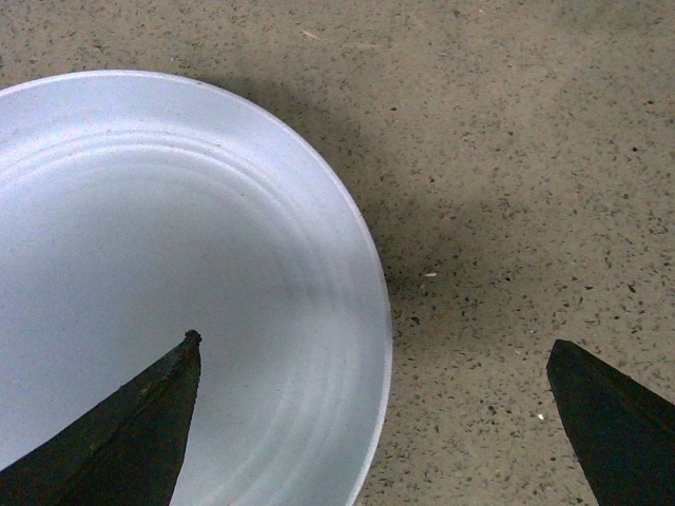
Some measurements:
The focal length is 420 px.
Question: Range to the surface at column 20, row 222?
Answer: Roughly 6.8 in

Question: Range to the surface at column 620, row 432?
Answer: Roughly 3.1 in

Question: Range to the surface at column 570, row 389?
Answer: Roughly 3.6 in

